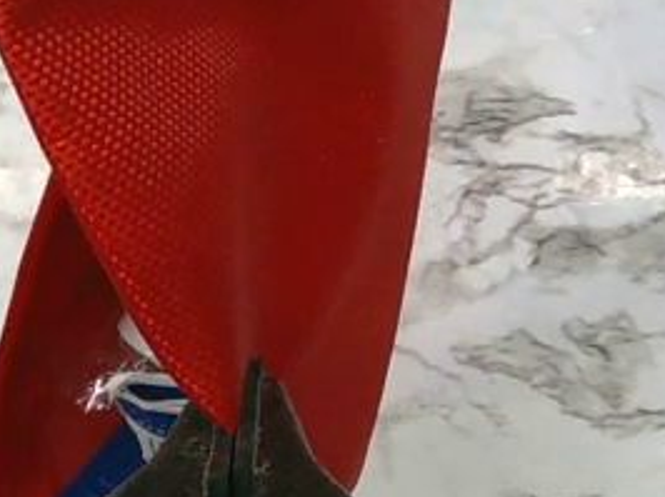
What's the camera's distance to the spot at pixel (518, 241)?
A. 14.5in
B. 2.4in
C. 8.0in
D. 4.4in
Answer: A.
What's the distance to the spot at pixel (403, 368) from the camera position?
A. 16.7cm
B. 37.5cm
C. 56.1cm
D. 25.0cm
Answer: B.
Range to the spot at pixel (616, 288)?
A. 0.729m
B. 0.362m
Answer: B.
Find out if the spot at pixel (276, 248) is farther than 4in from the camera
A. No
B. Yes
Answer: B.
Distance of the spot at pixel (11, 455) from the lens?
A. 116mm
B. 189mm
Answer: B.
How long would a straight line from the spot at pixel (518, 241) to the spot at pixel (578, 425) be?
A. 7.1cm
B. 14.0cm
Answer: A.
